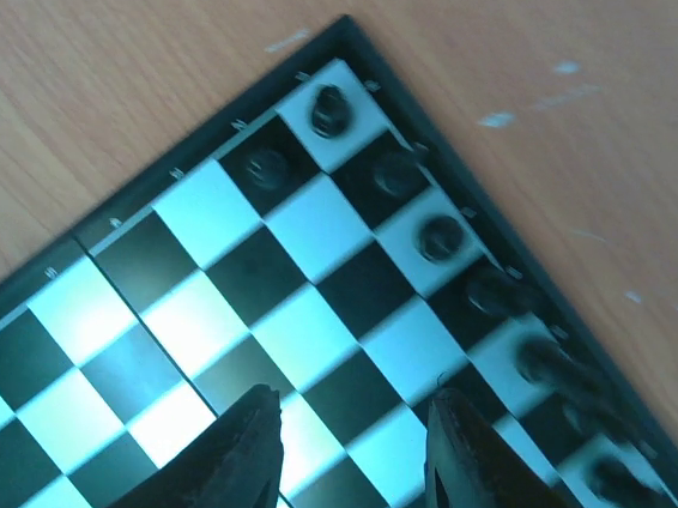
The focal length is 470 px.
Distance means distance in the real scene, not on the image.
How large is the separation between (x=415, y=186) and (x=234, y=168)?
0.236 ft

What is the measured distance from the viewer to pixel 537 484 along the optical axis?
0.194ft

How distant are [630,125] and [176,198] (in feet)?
0.648

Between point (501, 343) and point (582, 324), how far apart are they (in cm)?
3.5

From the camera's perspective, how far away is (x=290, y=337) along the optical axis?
0.620 ft

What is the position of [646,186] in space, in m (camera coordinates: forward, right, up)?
(0.203, 0.137, 0.030)

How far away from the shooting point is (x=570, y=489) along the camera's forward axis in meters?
0.192

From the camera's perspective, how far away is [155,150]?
0.664ft

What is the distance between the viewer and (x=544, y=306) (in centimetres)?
18.8

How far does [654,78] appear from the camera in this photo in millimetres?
201

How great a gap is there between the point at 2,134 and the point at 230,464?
20.2cm

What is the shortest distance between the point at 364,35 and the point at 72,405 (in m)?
0.189

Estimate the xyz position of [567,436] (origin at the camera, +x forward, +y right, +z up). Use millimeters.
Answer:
(191, 94, -76)

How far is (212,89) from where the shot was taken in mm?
201

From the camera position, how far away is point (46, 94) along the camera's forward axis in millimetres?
201

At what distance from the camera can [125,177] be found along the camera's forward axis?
0.666 ft

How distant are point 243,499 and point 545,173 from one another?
0.181 metres

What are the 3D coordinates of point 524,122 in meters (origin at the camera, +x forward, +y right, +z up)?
(0.202, 0.081, 0.058)
